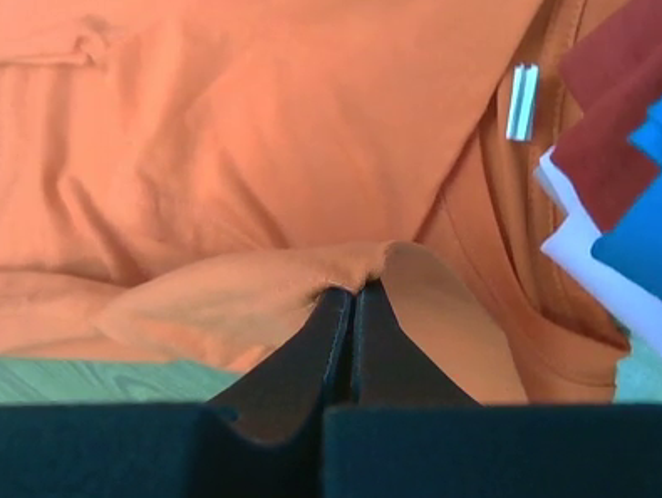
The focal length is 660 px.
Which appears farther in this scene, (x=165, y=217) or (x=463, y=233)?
(x=165, y=217)

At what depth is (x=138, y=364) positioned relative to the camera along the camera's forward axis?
0.364 metres

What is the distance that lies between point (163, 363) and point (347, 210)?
138 millimetres

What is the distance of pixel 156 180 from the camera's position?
12.60 inches

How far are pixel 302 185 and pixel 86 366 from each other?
17.6cm

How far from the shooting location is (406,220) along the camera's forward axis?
10.91 inches

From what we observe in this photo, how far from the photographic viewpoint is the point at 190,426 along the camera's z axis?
0.037m

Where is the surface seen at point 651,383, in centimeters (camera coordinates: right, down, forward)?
(13.0, 5.5, 26.1)

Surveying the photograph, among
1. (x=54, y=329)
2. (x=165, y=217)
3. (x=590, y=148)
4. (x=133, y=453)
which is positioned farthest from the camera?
(x=54, y=329)

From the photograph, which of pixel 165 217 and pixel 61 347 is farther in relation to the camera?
pixel 61 347

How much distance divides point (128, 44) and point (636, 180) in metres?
0.238

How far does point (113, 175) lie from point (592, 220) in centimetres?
23.6

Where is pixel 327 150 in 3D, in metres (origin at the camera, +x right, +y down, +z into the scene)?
(-0.001, -0.043, 0.285)

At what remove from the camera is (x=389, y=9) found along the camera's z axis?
0.854 ft

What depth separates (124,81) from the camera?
31.3cm

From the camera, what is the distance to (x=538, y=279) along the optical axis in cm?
26.1

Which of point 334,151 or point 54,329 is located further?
point 54,329

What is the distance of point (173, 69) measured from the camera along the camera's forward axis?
301 millimetres

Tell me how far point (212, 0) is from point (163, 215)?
0.339 feet

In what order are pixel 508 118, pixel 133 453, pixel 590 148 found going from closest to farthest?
pixel 133 453 < pixel 590 148 < pixel 508 118

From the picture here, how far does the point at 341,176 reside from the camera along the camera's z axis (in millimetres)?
286

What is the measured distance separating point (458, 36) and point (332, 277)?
13.9cm

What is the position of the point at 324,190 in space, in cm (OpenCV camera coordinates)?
(-0.3, -2.6, 29.1)
